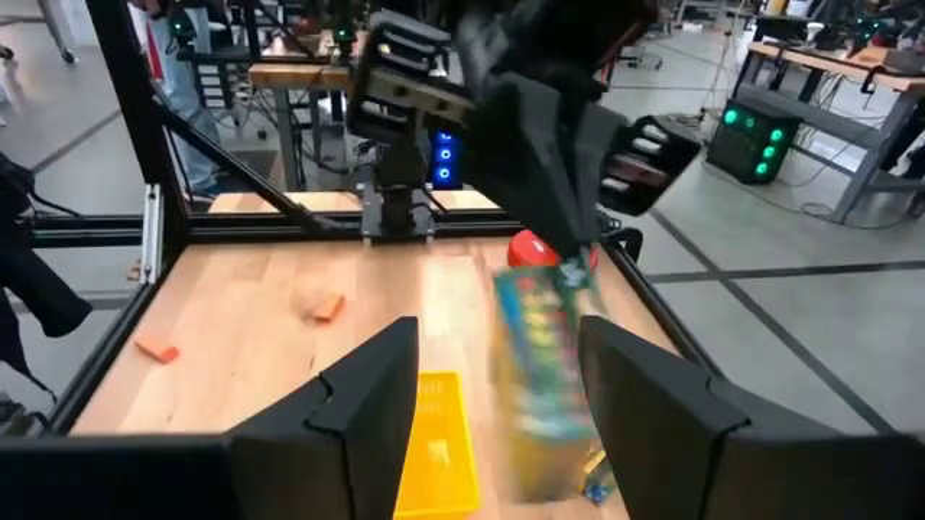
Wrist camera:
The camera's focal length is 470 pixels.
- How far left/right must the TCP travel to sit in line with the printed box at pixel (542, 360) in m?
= right 0.020
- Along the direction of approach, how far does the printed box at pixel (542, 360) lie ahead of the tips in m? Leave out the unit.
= 0.053
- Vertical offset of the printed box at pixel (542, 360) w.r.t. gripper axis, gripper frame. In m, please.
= down 0.041
